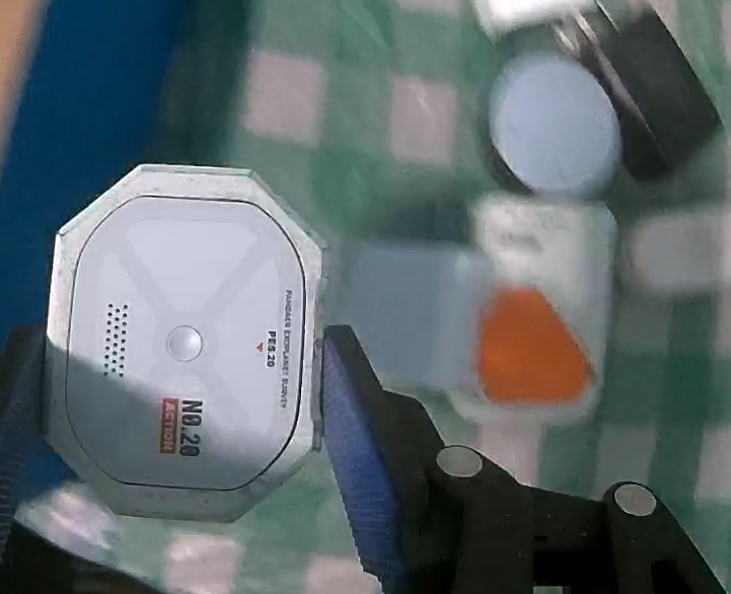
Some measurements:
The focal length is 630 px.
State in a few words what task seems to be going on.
Picking up or moving an object
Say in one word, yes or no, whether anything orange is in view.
Yes
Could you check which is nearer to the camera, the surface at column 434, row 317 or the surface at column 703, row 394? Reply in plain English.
It looks like the surface at column 434, row 317 is nearer.
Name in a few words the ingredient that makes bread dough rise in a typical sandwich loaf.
Yeast
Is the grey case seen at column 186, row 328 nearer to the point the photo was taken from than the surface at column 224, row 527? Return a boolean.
True
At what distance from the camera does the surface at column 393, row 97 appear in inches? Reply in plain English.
Close to 10.3 inches.
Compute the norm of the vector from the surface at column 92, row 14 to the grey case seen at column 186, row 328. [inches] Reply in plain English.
~5.5 inches
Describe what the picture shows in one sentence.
A gripper with blue-padded fingers holds a whitish octagonal object marked "NO.20" above a green and white checked surface with several blurry items on it.
